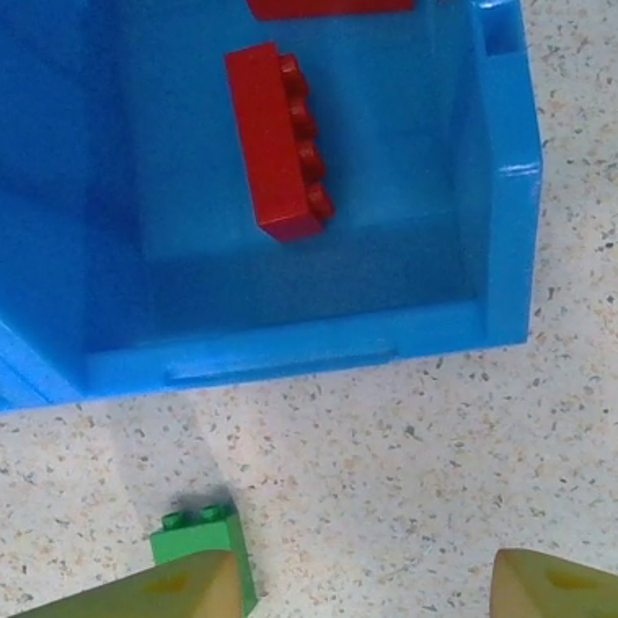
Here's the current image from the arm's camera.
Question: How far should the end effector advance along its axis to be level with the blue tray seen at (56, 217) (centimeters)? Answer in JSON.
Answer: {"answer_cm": 13.7}

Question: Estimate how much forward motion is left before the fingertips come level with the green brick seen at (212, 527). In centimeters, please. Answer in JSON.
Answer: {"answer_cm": 11.5}

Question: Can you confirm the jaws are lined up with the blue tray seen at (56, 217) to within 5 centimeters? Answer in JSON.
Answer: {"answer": false}

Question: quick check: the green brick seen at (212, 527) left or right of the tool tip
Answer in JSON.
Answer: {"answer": "left"}

